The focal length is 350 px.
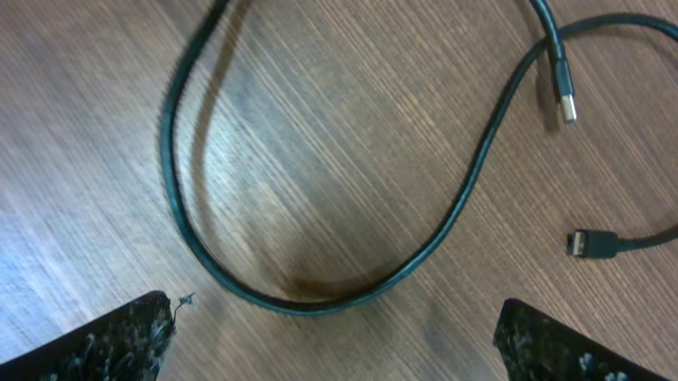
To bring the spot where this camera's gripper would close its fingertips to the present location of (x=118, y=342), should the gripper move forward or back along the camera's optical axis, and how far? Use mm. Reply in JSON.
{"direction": "back", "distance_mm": 23}

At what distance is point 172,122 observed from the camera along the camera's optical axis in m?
0.148

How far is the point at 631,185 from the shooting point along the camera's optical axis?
0.642ft

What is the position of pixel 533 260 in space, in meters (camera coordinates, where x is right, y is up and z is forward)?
(0.103, -0.037, 0.181)

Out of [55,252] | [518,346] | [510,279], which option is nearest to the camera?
[518,346]

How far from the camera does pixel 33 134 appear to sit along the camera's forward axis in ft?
0.455

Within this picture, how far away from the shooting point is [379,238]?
0.165 meters

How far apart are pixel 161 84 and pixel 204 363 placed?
0.404ft

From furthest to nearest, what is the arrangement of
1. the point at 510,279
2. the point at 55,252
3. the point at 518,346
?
the point at 510,279, the point at 55,252, the point at 518,346

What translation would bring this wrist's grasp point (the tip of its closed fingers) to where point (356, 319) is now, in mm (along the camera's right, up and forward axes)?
(9, -26, 66)

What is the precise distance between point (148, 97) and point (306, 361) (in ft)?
0.447

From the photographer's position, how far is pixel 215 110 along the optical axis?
0.501 feet

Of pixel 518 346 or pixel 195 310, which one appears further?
pixel 195 310

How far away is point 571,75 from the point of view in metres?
0.191

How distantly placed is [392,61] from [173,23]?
4.03 inches

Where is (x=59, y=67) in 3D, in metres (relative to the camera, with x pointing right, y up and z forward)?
(-0.117, 0.052, 0.142)

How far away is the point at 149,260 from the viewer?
0.476 ft

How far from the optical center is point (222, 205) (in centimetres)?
15.2

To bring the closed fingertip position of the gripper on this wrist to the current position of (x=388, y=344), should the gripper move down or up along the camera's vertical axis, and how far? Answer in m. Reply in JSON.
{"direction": "down", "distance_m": 0.039}

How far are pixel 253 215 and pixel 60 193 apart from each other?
0.256 ft

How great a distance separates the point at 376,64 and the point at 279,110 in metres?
0.054

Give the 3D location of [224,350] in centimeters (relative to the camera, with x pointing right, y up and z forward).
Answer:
(-5.1, -7.0, 14.9)

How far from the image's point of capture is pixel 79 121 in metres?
0.142

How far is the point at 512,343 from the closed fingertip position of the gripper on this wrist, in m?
0.047

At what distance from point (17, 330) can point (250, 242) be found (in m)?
0.095

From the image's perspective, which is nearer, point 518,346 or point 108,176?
point 518,346

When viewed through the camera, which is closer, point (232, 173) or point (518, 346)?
point (518, 346)
